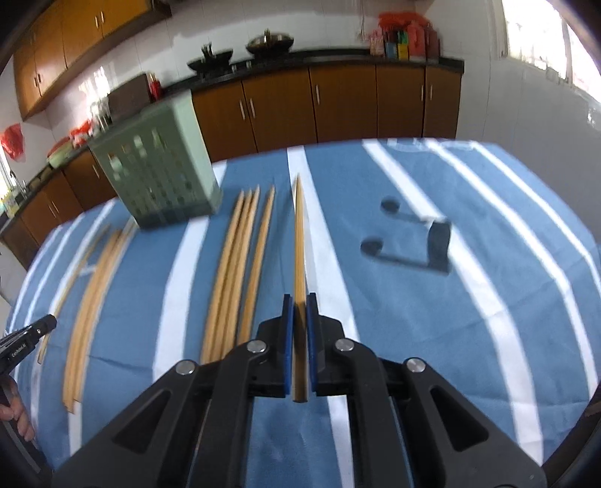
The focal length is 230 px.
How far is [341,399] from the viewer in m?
0.116

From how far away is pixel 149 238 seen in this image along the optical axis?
253 millimetres

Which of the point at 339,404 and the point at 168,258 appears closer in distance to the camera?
the point at 339,404

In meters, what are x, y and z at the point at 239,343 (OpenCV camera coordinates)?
(-0.042, 0.069, 0.147)

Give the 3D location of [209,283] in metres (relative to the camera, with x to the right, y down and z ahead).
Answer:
(-0.080, 0.034, 0.192)

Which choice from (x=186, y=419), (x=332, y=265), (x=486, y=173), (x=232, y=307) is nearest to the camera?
(x=186, y=419)

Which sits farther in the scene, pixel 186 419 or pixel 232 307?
pixel 232 307

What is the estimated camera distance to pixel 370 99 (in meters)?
1.178

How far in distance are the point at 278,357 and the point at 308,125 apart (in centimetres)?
141.6

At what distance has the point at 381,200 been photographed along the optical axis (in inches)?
9.68

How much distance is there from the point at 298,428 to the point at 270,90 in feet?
4.533

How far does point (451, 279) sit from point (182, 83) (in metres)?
1.976

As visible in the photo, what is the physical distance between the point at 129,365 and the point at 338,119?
1.476 metres

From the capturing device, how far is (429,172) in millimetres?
281

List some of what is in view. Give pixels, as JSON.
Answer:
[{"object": "chopstick", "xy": [299, 240]}]

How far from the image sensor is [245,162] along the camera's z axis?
14.00 inches

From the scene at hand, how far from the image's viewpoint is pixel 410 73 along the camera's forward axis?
1047 millimetres

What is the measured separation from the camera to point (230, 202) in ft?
0.911
